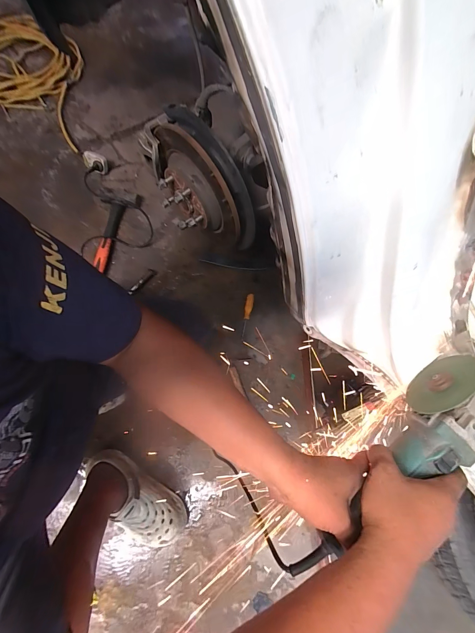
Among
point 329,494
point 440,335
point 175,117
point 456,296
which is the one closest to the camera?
point 329,494

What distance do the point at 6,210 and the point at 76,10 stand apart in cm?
84.2

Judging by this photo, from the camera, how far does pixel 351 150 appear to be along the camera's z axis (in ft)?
0.72

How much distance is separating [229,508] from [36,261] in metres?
0.80

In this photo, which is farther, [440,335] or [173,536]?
[173,536]

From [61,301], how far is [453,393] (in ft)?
1.38

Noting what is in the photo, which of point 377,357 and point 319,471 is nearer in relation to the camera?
point 319,471

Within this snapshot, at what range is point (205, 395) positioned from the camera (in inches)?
12.94

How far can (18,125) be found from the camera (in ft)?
3.28

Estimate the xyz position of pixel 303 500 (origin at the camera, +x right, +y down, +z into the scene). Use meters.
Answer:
(0.072, 0.199, 0.303)

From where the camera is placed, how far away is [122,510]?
0.69m

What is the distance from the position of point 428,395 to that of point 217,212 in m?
0.53

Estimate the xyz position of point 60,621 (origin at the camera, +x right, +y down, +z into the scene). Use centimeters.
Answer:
(-22.7, 39.4, 37.3)

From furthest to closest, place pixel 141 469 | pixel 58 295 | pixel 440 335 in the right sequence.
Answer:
pixel 141 469
pixel 440 335
pixel 58 295

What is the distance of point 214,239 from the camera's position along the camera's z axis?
2.565 ft

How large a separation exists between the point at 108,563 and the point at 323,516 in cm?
74.2

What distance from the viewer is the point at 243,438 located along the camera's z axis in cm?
32.1

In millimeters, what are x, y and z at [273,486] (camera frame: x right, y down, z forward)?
(42, 194, 321)

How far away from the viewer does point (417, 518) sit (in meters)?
0.27

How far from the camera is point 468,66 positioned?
200mm

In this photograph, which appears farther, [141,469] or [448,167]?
[141,469]

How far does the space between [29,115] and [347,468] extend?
1386 mm

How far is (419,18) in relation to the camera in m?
0.18
